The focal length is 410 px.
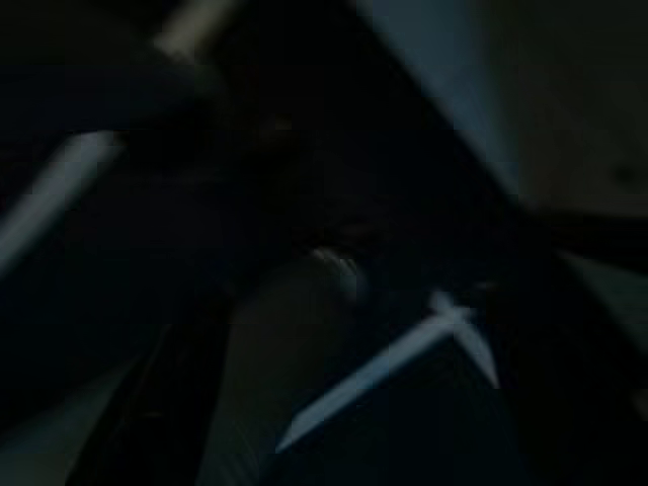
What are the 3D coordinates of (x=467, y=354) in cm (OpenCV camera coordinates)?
(23.0, 18.6, 65.7)

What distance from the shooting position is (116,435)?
0.065m

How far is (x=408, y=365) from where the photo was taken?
0.672m

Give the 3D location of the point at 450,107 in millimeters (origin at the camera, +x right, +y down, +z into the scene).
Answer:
(203, -209, 656)

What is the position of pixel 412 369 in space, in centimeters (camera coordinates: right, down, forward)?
(14.6, 21.3, 67.1)

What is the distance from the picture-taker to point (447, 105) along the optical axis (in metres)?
0.657

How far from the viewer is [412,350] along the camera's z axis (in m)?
0.670

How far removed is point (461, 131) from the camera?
0.656 metres

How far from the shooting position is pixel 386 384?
68.0cm

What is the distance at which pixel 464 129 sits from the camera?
655 millimetres

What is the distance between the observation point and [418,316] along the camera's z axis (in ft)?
2.206

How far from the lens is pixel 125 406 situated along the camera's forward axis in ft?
0.224
